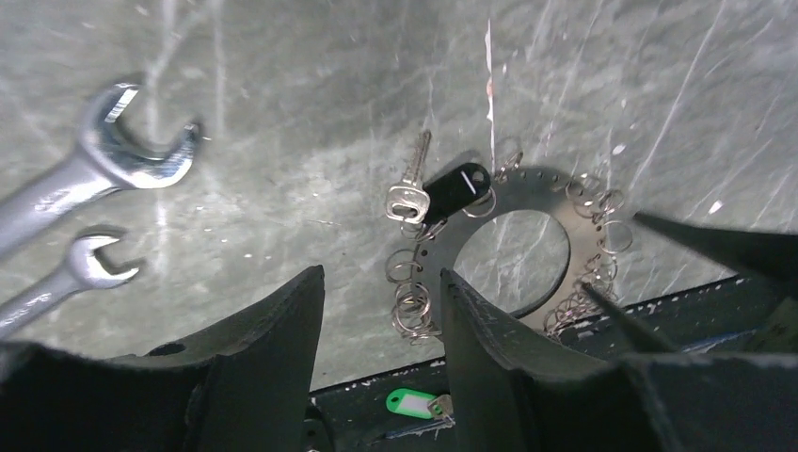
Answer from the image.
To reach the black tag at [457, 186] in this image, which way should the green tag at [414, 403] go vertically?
Up

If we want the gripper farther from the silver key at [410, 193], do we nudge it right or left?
Left

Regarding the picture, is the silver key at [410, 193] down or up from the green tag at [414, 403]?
Up

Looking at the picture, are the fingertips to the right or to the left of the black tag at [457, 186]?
Left

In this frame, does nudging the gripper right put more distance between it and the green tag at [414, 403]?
No

